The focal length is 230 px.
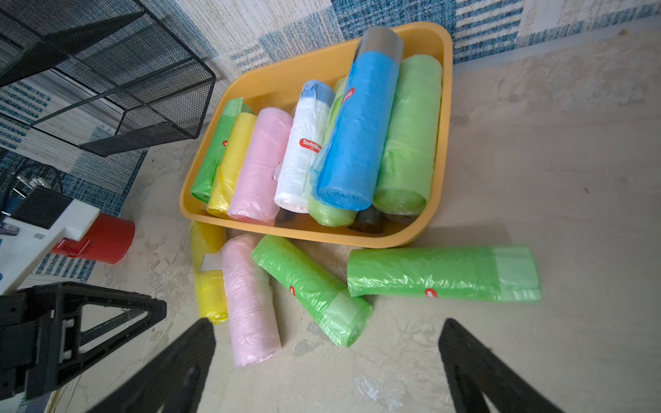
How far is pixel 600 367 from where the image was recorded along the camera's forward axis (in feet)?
0.550

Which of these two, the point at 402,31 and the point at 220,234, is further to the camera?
the point at 220,234

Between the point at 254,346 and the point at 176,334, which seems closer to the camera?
the point at 254,346

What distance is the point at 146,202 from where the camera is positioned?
54.1cm

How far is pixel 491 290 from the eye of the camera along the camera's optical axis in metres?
0.178

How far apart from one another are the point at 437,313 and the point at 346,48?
0.315 meters

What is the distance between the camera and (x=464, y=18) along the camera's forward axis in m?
0.286

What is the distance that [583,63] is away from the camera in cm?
24.4

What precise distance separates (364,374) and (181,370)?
0.667ft

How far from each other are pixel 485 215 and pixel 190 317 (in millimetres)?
413

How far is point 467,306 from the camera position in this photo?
21.3cm

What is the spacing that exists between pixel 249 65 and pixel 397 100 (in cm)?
31.6

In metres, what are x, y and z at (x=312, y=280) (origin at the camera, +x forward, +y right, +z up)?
(0.246, -0.015, -0.075)

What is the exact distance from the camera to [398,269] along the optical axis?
21.2 centimetres

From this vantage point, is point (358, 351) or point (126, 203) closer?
point (358, 351)

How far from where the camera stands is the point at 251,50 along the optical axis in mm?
383

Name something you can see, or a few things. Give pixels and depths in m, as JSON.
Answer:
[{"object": "blue roll", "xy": [358, 132], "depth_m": 0.181}]

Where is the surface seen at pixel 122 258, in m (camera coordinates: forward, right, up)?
(0.496, -0.436, -0.107)
